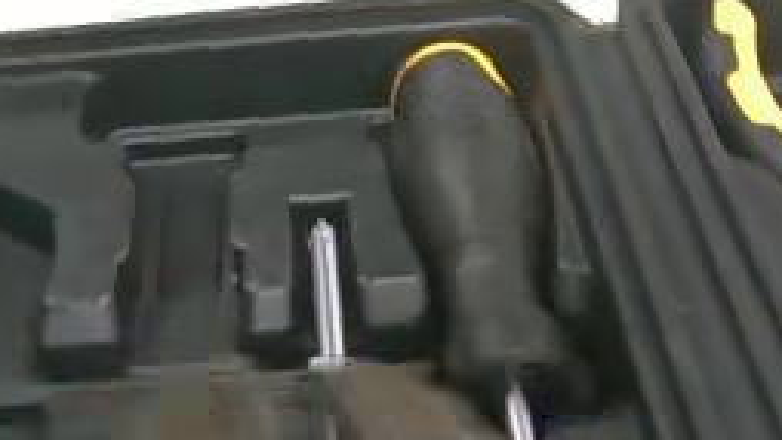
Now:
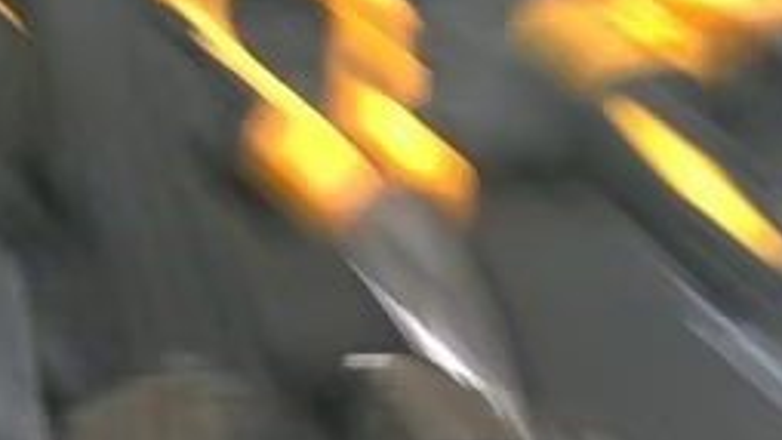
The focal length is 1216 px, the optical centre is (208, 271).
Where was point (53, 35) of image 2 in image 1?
[581, 130]
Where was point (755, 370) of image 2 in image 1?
out of view
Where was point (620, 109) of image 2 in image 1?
out of view
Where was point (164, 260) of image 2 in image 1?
out of view
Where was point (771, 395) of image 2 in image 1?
out of view
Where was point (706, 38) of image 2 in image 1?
out of view
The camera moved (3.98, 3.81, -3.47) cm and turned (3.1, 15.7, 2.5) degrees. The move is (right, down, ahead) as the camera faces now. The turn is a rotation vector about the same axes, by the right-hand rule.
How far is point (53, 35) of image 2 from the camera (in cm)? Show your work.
Match in image 1: (581, 130)
Lens distortion: small
With the camera's turn undone = (581, 130) rotated by (-3.1, -15.7, -2.5) degrees = (231, 193)
Parallax in x = 231 - 53 = 178 px
Pixels from centre = 231 - 208 = 23 px
Depth = (focal length × move right - pixels from centre × move ahead) / parallax = (1216 × 3.98 - 23 × (-3.47)) / 178 = (4839.68 - (-79.81)) / 178 = 4919.49 / 178 = 27.6 cm
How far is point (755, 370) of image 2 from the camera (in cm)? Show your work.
Match in image 1: out of view, so can't triangulate
Depth by eye ≈ 20.5 cm
